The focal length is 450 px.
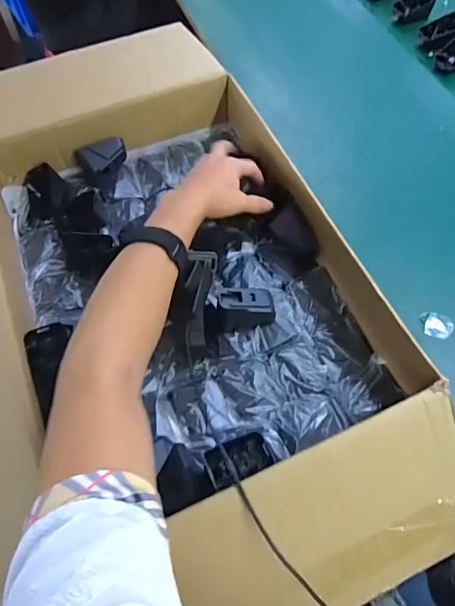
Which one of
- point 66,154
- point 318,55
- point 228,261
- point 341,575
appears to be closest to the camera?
point 341,575

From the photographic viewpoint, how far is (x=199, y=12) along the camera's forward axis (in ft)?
2.995

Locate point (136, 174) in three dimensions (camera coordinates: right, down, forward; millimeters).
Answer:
(-132, -188, 661)

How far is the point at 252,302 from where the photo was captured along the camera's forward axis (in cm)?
52.0

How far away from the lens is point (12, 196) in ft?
2.102

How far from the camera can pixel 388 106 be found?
2.626 feet

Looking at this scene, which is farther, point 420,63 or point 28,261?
point 420,63

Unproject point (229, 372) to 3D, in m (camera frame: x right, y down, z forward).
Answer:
(0.002, 0.080, 0.519)

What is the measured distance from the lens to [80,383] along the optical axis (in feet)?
1.111

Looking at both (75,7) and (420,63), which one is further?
(75,7)

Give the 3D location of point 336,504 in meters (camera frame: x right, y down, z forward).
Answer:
(0.097, 0.180, 0.403)

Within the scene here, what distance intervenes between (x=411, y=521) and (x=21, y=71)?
0.802 metres

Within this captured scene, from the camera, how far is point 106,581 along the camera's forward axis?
0.221 meters

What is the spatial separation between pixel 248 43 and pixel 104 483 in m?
0.868

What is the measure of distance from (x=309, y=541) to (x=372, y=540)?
6.6 centimetres

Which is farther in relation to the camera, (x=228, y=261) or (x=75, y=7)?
(x=75, y=7)

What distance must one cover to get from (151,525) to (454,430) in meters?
0.295

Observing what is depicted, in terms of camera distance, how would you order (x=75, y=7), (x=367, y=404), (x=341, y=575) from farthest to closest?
(x=75, y=7) → (x=367, y=404) → (x=341, y=575)

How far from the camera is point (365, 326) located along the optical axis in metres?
0.517

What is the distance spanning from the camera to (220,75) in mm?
640

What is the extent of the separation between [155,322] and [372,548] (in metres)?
0.295

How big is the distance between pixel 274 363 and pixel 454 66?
603mm

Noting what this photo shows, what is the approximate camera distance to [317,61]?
85.6 centimetres
